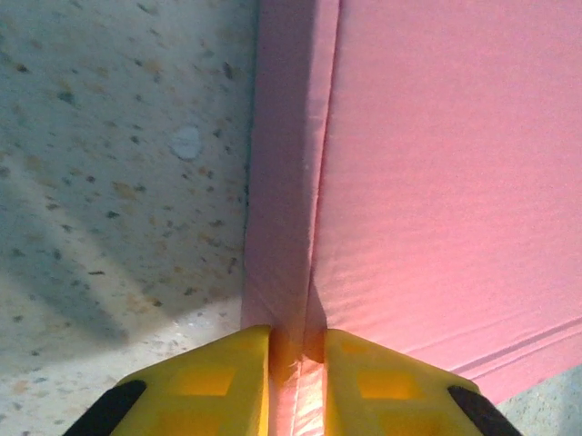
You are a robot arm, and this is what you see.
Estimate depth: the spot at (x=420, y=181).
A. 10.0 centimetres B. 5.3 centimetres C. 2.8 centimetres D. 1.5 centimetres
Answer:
A
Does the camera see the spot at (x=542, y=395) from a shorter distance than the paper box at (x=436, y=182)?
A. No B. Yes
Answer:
A
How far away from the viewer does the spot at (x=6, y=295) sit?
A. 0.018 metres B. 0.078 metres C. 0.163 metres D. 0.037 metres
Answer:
B
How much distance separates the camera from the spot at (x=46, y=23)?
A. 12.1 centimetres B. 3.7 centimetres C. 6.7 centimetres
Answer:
C
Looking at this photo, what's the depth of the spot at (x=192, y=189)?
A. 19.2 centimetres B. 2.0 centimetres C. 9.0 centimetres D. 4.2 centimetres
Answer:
C
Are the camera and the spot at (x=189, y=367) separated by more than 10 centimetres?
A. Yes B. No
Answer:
B
